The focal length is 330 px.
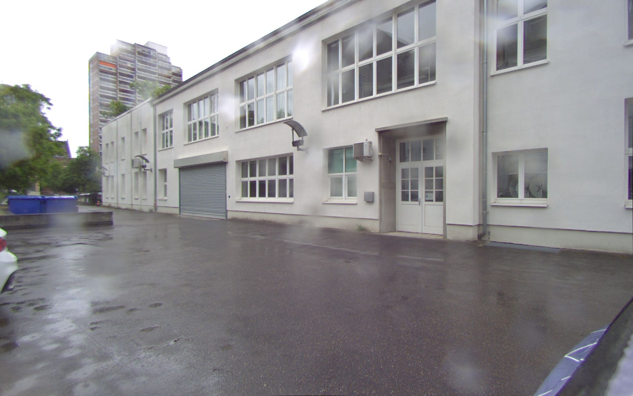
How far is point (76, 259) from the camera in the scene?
24.2ft

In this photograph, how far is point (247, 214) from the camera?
17.2 m

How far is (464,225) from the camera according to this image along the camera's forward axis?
949 centimetres

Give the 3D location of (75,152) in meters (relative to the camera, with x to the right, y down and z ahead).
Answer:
(-57.41, -9.73, 79.40)

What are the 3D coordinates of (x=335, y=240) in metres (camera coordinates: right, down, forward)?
(0.71, 1.36, 9.92)

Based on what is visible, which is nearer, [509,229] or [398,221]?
[509,229]

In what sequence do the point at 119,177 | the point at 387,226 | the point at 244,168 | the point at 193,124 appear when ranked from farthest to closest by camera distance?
the point at 119,177 > the point at 193,124 > the point at 244,168 > the point at 387,226

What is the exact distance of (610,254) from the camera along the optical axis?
7.28m

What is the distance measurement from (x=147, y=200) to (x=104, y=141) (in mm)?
14580

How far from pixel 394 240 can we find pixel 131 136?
1117 inches

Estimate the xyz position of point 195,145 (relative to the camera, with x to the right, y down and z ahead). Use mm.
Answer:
(-7617, -3050, 21242)

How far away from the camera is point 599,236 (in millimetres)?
7849

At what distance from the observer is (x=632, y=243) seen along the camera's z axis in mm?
7428

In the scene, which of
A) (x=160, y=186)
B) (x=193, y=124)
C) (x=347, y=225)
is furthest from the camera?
(x=160, y=186)

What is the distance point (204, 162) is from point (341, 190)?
33.4 feet

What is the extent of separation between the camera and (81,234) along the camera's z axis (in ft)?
38.1

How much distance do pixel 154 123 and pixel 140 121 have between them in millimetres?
3068

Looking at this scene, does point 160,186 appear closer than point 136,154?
Yes

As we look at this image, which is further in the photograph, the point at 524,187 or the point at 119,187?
the point at 119,187

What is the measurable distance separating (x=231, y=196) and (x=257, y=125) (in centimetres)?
426

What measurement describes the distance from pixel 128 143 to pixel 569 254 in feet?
107

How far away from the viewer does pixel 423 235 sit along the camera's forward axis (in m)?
10.5

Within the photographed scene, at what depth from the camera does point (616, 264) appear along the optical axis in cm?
639
